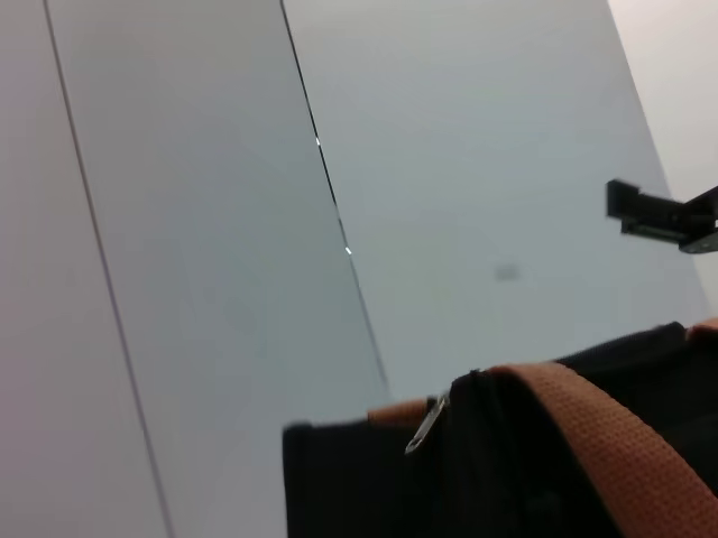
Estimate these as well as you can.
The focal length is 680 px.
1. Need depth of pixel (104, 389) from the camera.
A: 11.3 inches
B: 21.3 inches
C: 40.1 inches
B
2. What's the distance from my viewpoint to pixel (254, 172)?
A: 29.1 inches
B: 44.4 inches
A
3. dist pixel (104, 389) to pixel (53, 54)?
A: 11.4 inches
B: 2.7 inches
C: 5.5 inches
A
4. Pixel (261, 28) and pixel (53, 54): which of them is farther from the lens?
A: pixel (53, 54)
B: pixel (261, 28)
B
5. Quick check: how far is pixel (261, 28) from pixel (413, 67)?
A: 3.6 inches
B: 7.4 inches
B
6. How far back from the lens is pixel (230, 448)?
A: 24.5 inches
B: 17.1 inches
A
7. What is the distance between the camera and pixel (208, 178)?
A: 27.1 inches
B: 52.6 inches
A
